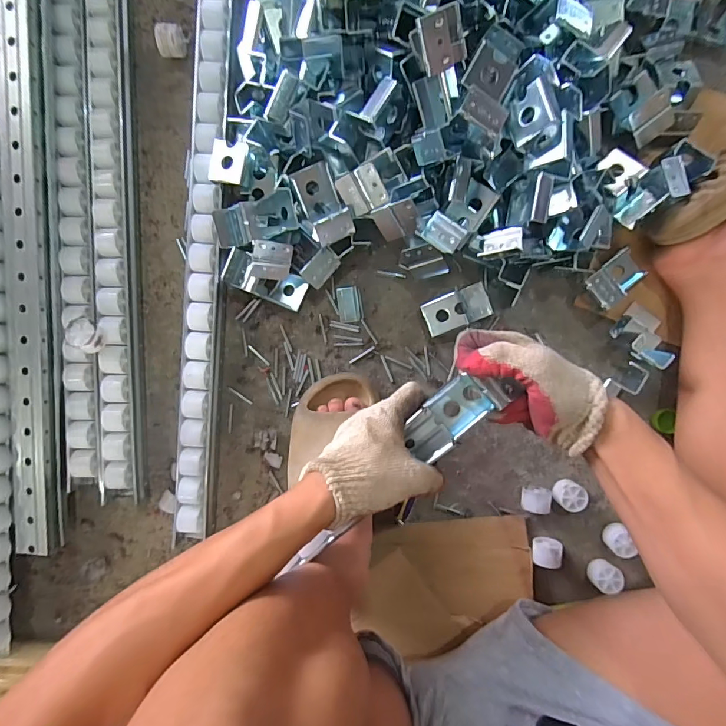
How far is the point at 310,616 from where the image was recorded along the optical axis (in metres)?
0.297

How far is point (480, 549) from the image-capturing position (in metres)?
0.552

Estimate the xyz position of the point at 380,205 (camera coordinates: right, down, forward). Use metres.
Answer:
(0.020, -0.174, 0.472)

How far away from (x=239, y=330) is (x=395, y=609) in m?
0.402

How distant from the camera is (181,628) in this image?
0.887 feet

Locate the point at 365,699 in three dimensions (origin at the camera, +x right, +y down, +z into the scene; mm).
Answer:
(2, 214, 273)

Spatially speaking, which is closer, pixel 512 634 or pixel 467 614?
pixel 512 634

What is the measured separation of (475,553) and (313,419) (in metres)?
0.274

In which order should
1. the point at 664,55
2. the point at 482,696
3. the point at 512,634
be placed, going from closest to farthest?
the point at 482,696
the point at 512,634
the point at 664,55

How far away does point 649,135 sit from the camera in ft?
1.727

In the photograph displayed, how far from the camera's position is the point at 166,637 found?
26.6 cm

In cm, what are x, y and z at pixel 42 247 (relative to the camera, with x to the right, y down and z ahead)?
(-37.1, -13.4, 49.6)

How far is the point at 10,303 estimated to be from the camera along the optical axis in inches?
19.07

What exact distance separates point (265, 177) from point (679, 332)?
54.1cm

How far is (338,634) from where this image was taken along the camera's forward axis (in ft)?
0.995

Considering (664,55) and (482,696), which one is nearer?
(482,696)

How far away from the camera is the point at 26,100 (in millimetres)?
469

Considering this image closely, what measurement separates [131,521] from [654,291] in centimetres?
74.3

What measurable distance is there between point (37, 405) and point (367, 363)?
39.4 centimetres

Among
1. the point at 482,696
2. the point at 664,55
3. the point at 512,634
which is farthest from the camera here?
the point at 664,55

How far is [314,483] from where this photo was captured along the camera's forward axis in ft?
1.038

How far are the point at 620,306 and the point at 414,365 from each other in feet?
0.895
